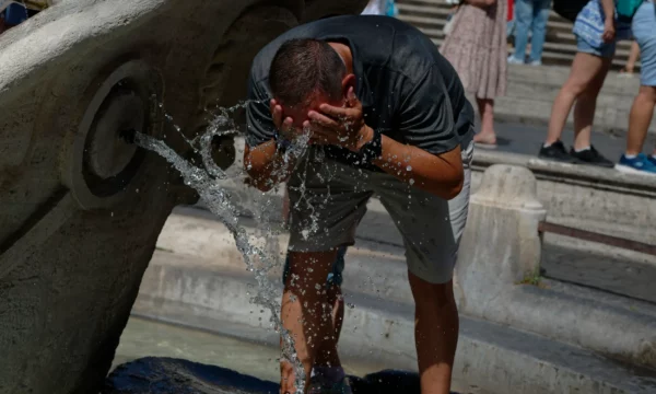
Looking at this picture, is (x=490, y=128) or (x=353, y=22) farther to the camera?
(x=490, y=128)

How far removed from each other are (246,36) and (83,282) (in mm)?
821

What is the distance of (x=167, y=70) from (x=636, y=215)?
11.8ft

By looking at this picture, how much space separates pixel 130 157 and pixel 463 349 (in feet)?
4.74

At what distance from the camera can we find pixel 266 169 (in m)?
2.90

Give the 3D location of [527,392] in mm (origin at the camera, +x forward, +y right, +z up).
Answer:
(3682, 650, -636)

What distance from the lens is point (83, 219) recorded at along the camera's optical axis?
9.67ft

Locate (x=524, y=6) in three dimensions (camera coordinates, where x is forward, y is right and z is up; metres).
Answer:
(11.23, 1.95, 1.90)

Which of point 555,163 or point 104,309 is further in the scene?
point 555,163

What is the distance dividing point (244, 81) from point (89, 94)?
0.71 meters

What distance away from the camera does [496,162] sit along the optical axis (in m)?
6.30

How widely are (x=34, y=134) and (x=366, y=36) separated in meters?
0.85

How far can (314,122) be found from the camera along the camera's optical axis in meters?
2.56

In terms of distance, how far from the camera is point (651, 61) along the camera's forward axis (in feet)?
19.6

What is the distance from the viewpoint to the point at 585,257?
5719mm

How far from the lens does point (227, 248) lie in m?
4.87

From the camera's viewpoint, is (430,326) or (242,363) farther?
(242,363)

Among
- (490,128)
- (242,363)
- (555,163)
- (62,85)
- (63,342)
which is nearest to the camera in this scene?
(62,85)

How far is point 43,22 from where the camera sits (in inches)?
93.0

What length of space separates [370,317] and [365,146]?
60.4 inches

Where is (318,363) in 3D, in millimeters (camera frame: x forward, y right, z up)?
(3670, -30, -542)

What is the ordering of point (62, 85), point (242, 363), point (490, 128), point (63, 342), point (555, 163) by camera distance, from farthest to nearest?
point (490, 128) > point (555, 163) > point (242, 363) > point (63, 342) > point (62, 85)

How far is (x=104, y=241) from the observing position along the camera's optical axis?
10.2ft
